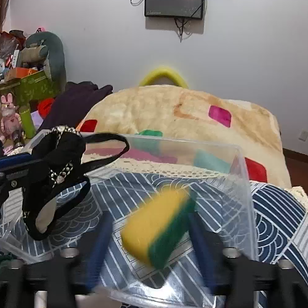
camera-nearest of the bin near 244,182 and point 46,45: bin near 244,182
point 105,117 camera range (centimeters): 61.0
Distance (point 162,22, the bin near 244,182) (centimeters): 138.7
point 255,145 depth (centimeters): 54.9
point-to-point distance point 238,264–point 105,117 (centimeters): 60.4
